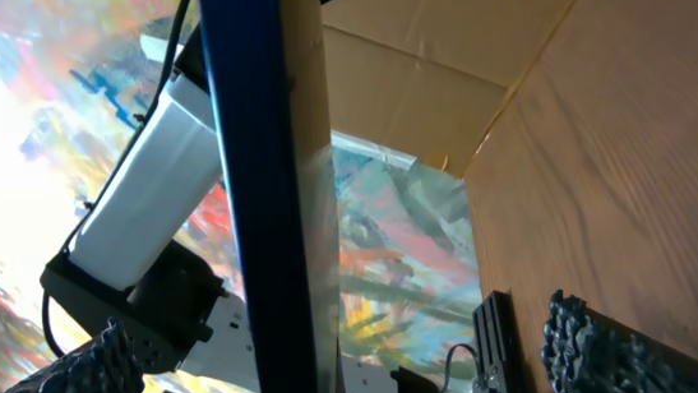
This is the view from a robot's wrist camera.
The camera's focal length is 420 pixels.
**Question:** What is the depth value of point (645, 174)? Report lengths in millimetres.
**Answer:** 408 mm

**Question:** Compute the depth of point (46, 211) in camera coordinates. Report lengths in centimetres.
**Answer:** 116.1 cm

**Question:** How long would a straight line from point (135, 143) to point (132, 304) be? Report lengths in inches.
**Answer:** 5.3 in

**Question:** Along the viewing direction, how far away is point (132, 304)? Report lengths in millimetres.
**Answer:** 305 mm

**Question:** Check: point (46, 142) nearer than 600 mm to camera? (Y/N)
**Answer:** N

